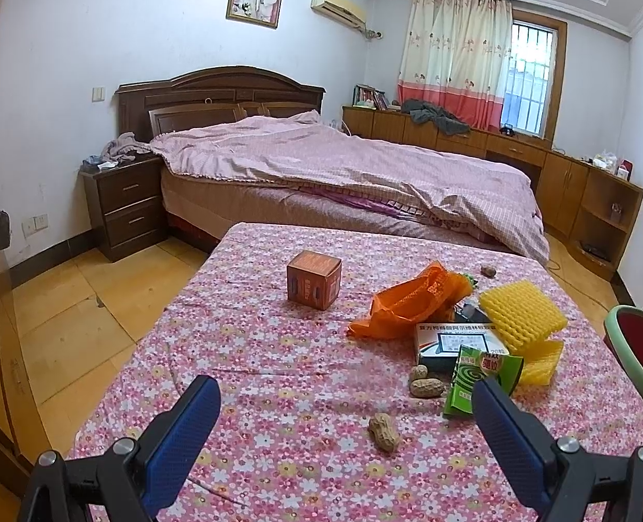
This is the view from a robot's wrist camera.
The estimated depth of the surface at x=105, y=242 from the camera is 148.2 centimeters.
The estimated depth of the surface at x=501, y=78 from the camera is 256.4 centimeters.
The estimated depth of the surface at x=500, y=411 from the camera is 7.8 centimeters.
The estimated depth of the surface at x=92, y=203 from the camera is 143.0 centimeters.
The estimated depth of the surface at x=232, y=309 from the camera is 33.1 centimeters.
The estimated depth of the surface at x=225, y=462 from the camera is 18.0 centimeters.
